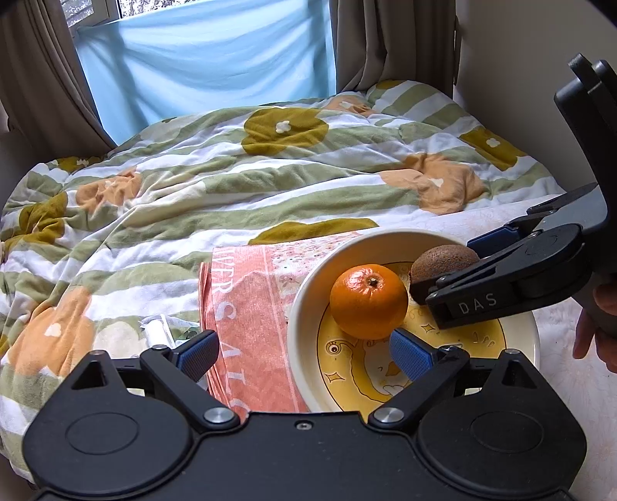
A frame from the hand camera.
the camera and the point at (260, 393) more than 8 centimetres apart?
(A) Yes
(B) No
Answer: (A) Yes
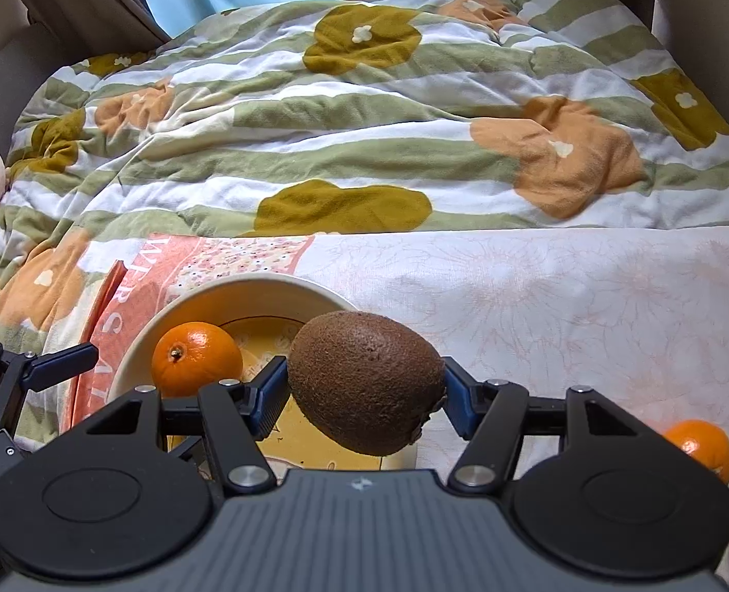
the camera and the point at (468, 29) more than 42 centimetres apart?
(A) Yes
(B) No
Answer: (A) Yes
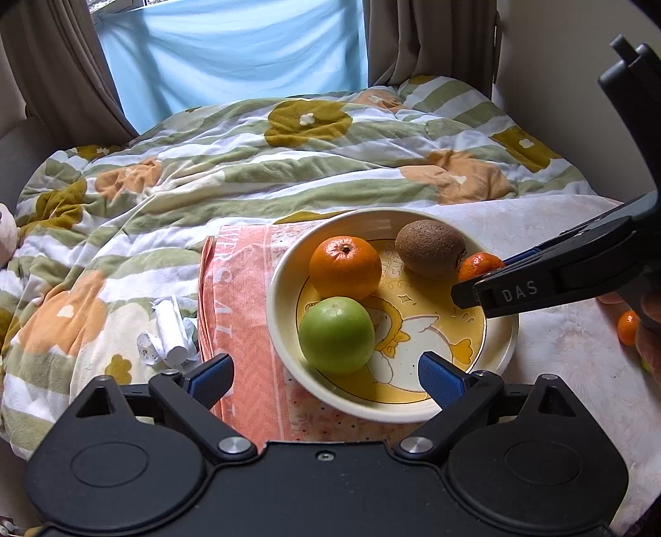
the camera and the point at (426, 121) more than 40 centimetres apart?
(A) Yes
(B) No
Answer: (A) Yes
